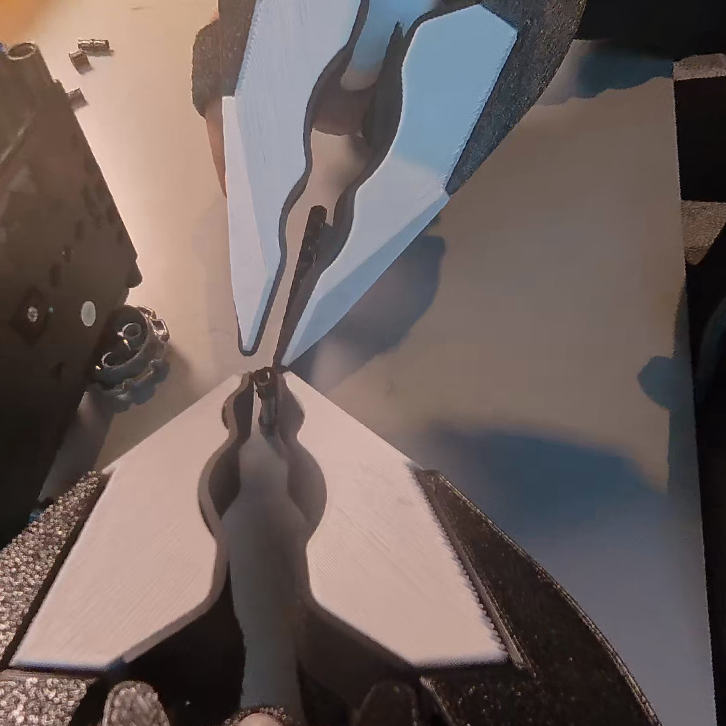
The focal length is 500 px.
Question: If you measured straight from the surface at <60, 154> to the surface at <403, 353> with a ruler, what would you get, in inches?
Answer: Roughly 5.1 inches in a straight line.

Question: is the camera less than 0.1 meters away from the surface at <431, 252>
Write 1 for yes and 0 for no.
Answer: 0

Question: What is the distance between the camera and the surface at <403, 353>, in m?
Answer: The depth is 0.200 meters.

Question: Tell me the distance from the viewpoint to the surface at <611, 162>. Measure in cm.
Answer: I'd estimate 25.7 centimeters.

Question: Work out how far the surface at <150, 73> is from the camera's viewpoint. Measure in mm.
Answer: It's 268 millimeters away.

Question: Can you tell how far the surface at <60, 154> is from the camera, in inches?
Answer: The camera is 4.7 inches from the surface at <60, 154>.

